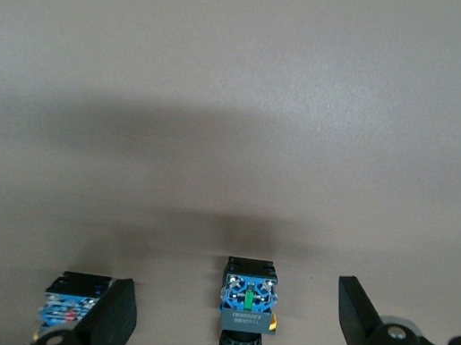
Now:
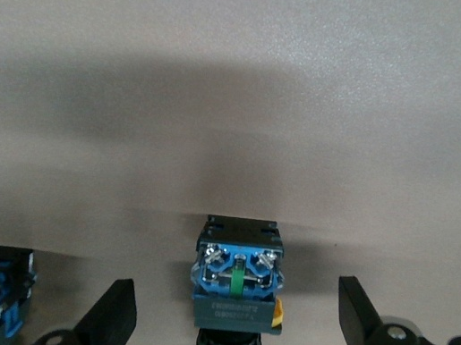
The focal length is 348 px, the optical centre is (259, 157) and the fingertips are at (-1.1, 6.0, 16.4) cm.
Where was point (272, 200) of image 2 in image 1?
[270, 247]
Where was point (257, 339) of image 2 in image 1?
[259, 338]
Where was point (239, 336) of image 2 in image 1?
[248, 335]
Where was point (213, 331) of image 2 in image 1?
[232, 331]
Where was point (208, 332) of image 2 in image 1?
[228, 332]
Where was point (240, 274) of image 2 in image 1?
[250, 295]
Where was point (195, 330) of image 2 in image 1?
[220, 331]
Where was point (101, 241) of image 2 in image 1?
[161, 272]
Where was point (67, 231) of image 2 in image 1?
[136, 266]
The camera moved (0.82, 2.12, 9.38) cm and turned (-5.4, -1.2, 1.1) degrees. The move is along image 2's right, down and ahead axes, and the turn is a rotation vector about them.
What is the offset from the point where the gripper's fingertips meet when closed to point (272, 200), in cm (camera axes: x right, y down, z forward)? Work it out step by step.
In image 1: (270, 247)
Lens distortion: small
Without the rotation = (270, 247) rotated by (5.4, 1.2, -1.1) degrees = (278, 213)
Shift in y = 213 − 200 = 13 px
Pixels from centre = 213 − 157 = 56 px
Depth = (focal length × move down − pixels from centre × move ahead) ÷ shift = (348 × 2.12 − 56 × 9.38) ÷ 13 = (737.76 − 525.28) ÷ 13 = 212.48 ÷ 13 = 16.3 cm
Right of the camera = (x − centre x) × depth ÷ focal length = (272 − 259) × 16.3 ÷ 348 = 0.6 cm
Down from the camera = (y − centre y) × depth ÷ focal length = (200 − 157) × 16.3 ÷ 348 = 2.0 cm
From the fingertips = (right, down, depth) − fingertips = (0.6, 2.0, 16.3) − (-1.1, 6.0, 16.4) = (1.7, -4.0, -0.1) cm
Between the fingers? no
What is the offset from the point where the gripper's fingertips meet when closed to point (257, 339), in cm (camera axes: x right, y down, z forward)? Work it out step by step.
In image 1: (259, 338)
Lens distortion: small
Without the rotation = (259, 338) rotated by (5.4, 1.2, -1.1) degrees = (269, 298)
Shift in y = 298 − 339 = -41 px
Pixels from centre = 298 − 157 = 141 px
Depth = (focal length × move down − pixels from centre × move ahead) ÷ shift = (348 × 2.12 − 141 × 9.38) ÷ (-41) = (737.76 − 1322.58) ÷ (-41) = -584.82 ÷ (-41) = 14.3 cm
Right of the camera = (x − centre x) × depth ÷ focal length = (257 − 259) × 14.3 ÷ 348 = -0.1 cm
Down from the camera = (y − centre y) × depth ÷ focal length = (339 − 157) × 14.3 ÷ 348 = 7.5 cm
From the fingertips = (right, down, depth) − fingertips = (-0.1, 7.5, 14.3) − (-1.1, 6.0, 16.4) = (1.0, 1.5, -2.1) cm
Between the fingers? maybe
